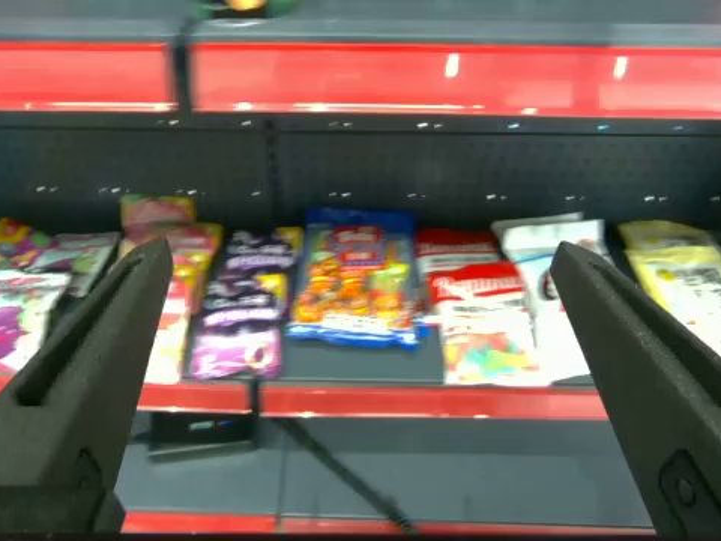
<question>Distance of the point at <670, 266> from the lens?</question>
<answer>~28.1 inches.</answer>
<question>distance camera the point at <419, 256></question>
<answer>~28.4 inches.</answer>
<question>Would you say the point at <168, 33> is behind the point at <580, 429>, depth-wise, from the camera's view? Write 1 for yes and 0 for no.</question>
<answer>0</answer>
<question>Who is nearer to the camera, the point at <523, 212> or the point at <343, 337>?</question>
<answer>The point at <343, 337>.</answer>
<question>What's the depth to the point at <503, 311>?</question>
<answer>~24.7 inches.</answer>
